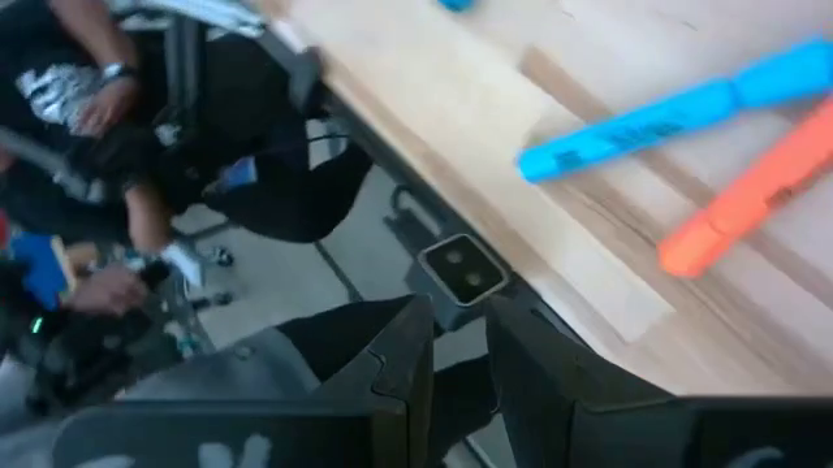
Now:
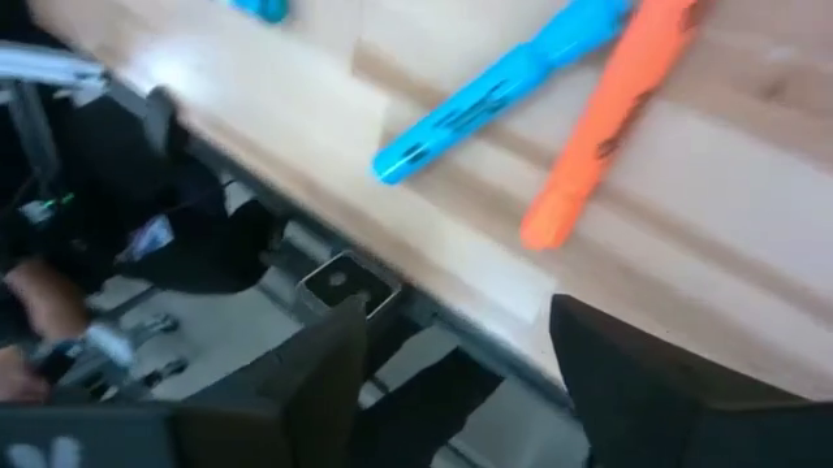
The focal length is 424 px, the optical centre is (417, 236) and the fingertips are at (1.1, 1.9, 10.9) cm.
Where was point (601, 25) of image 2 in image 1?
[814, 80]
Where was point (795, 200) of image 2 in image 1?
out of view
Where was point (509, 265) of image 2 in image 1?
[626, 283]
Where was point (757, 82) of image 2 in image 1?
out of view
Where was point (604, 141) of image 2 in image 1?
[783, 187]
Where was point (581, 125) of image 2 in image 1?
[755, 168]
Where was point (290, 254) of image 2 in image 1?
[410, 223]
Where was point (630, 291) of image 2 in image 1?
[753, 336]
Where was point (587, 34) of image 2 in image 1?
[794, 86]
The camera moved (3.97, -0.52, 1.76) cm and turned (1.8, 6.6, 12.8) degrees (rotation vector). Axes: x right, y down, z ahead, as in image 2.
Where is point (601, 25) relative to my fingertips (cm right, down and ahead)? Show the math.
Same point in image 1: (814, 80)
Lens distortion: small
With the camera's turn undone = (814, 80) rotated by (-1.8, -6.6, -12.8) degrees = (690, 37)
Disparity in x = 690 - 601 = 89 px
Pixels from centre = 690 - 417 = 273 px
Depth = (focal length · move right - pixels from centre · move ahead) / disparity = (424 · 3.97 - 273 · 1.76) / 89 = (1683.28 - 480.48) / 89 = 1202.8 / 89 = 13.5 cm
Right of the camera = (x - centre x) · depth / focal length = (601 - 417) · 13.5 / 424 = 5.9 cm
Down from the camera = (y - centre y) · depth / focal length = (25 - 236) · 13.5 / 424 = -6.7 cm
Offset = (right, down, depth) - fingertips = (5.9, -6.7, 13.5) - (1.1, 1.9, 10.9) = (4.8, -8.6, 2.6) cm
If I closed now, would that point be between the fingertips? no
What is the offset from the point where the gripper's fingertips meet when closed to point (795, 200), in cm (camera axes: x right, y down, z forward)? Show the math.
Same point in image 1: out of view, so can't triangulate
Estimated depth ≈ 13.3 cm
Right of the camera = (x - centre x) · depth / focal length = (795 - 417) · 13.3 / 424 = 11.9 cm
Down from the camera = (y - centre y) · depth / focal length = (200 - 236) · 13.3 / 424 = -1.1 cm
Offset = (right, down, depth) - fingertips = (11.9, -1.1, 13.3) - (1.1, 1.9, 10.9) = (10.8, -3.0, 2.4) cm
If I closed now, would that point be between the fingertips? no
